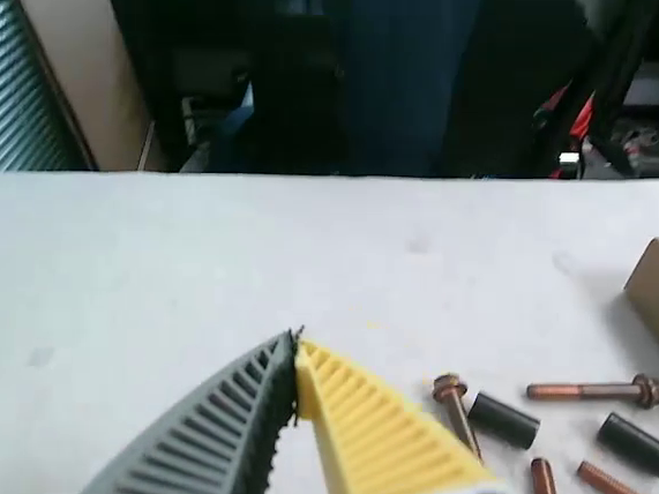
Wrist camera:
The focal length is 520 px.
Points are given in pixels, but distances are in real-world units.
point <558, 300> to point <211, 277> dist:
247 mm
point <383, 100> to point <494, 38> dist:
172 mm
point <301, 191> to point <279, 418> dist:
372 mm
depth of point <494, 38>:
571 mm
point <211, 277> distance from lens:
376 mm
more distant: point <279, 418> or point <558, 300>:
point <558, 300>
viewer distance to point <645, 146>:
2422 mm
